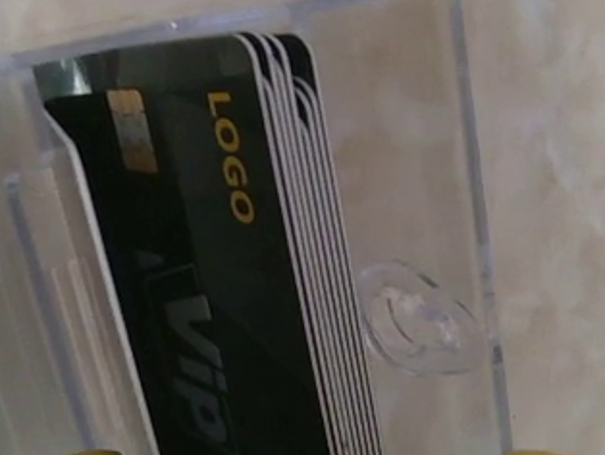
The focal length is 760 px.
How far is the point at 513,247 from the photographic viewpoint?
0.25 m

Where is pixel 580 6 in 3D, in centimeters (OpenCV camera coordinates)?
(9.1, -7.2, 24.4)

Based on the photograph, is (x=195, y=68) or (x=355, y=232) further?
(x=355, y=232)

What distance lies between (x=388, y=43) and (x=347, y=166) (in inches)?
1.40

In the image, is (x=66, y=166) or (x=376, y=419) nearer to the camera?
(x=376, y=419)

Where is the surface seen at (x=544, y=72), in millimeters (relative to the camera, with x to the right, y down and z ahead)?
(78, -50, 241)

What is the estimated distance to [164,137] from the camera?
0.298ft

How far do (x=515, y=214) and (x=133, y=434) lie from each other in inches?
5.35

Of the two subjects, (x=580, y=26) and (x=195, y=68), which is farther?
(x=580, y=26)

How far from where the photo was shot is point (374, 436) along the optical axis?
0.09 metres

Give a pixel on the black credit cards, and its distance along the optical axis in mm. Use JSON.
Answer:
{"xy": [224, 369], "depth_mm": 100}

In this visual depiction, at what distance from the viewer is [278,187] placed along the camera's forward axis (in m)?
0.08

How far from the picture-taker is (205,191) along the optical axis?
0.09m

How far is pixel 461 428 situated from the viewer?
248 mm

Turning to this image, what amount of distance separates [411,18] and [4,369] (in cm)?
13.7

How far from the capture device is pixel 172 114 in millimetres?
88

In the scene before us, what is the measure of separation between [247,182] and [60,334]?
104 millimetres

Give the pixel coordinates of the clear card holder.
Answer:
[417,135]

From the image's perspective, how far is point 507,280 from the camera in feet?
0.81
